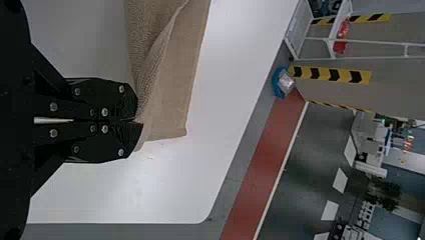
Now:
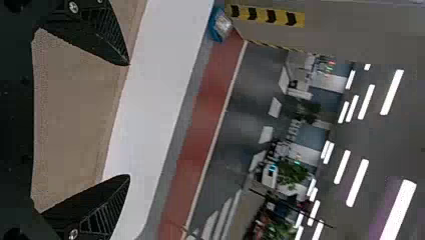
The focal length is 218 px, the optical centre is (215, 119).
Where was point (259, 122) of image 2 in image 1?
[321, 195]
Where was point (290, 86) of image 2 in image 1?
[358, 159]
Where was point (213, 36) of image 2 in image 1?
[275, 92]
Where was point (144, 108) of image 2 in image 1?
[229, 92]
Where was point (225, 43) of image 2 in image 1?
[286, 101]
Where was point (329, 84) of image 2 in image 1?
[410, 164]
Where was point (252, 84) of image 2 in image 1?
[313, 147]
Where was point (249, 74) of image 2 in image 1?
[310, 136]
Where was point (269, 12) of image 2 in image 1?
[332, 71]
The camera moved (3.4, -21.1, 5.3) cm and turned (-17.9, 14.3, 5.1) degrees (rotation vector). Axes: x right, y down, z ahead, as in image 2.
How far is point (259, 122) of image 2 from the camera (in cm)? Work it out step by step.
In image 1: (321, 195)
Lens distortion: small
With the camera's turn undone = (321, 195) rotated by (17.9, -14.3, -5.1) degrees = (259, 115)
Parallax in y = 115 - 122 = -7 px, too small to triangulate
Estimated depth: about 561.6 cm
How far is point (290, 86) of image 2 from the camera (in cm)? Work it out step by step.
In image 1: (358, 159)
Lens distortion: small
With the camera's turn undone = (358, 159) rotated by (17.9, -14.3, -5.1) degrees = (289, 80)
Parallax in y = 80 - 86 = -6 px, too small to triangulate
Estimated depth: about 886.6 cm
